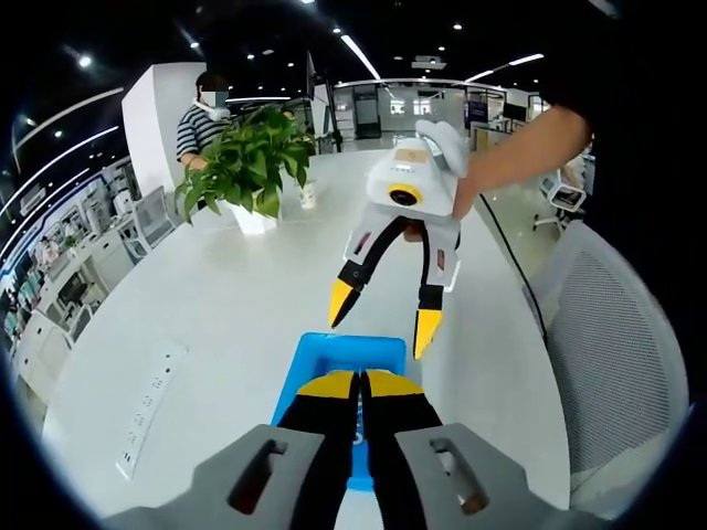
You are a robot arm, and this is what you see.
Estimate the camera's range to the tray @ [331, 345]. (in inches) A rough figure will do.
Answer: ~11 inches.
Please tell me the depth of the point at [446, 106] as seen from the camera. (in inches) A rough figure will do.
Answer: ~175 inches.
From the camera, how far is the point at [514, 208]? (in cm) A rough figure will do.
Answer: ~230 centimeters.
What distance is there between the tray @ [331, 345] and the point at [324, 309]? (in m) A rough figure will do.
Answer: ~0.11 meters.
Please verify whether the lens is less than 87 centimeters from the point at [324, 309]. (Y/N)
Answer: Y.
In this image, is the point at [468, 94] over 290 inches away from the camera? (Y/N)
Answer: N.
